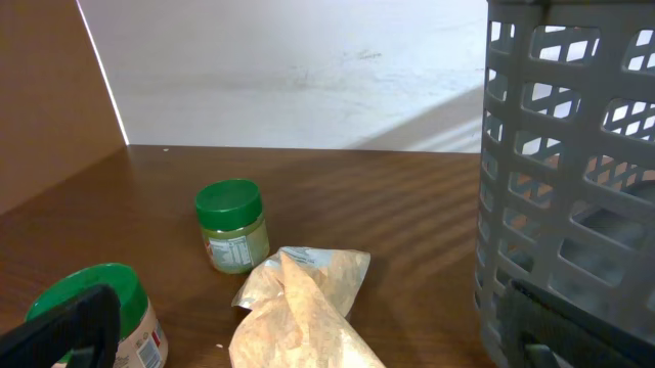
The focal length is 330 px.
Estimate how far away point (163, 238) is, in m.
0.418
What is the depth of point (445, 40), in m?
0.517
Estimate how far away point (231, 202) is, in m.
0.322
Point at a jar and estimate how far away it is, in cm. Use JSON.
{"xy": [228, 200], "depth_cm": 32.6}
